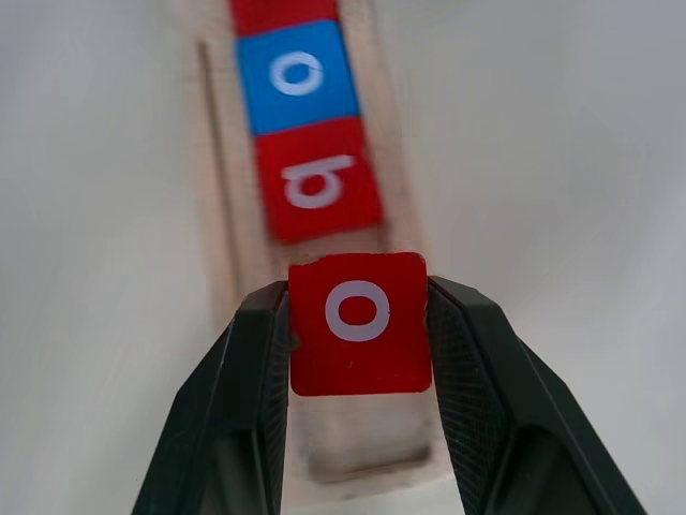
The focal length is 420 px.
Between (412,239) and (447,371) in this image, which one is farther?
(412,239)

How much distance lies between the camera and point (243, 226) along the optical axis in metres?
0.121

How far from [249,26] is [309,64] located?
2.1 centimetres

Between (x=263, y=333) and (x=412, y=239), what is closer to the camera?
(x=263, y=333)

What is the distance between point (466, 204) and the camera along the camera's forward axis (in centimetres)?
12.1

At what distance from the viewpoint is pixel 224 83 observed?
0.128m

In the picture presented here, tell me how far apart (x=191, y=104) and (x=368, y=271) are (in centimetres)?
8.0

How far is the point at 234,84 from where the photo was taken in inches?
5.02

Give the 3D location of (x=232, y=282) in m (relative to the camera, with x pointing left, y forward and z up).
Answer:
(0.030, 0.121, -0.007)

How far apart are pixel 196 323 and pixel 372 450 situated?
6.0 cm

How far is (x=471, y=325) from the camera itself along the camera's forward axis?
0.233 feet

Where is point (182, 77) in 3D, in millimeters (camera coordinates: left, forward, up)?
(48, 131, 56)

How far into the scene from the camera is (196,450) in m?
0.056

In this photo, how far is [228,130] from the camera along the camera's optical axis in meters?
0.126

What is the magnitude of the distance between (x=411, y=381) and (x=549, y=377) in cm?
3.7

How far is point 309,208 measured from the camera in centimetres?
11.2

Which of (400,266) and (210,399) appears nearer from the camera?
(210,399)

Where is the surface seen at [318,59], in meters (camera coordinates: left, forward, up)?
(0.005, 0.118, 0.055)

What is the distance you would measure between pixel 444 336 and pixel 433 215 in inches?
1.83

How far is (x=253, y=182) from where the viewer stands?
12.3 centimetres
